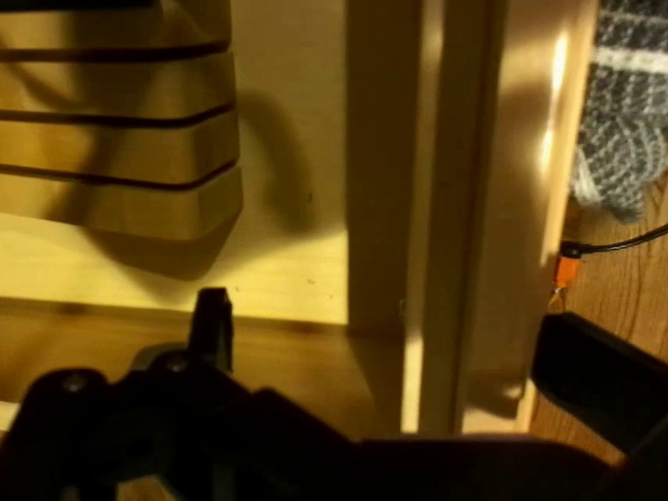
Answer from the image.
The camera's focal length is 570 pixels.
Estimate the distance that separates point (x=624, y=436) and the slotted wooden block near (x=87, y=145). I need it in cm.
Best guess: 18.0 centimeters.
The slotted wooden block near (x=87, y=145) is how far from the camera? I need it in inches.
Around 7.7 inches.
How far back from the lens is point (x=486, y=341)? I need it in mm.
About 149 millimeters from the camera.
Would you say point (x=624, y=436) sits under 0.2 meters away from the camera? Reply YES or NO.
YES
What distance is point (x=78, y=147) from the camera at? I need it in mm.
The camera is 198 millimeters from point (x=78, y=147).
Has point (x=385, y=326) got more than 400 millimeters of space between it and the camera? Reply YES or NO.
NO
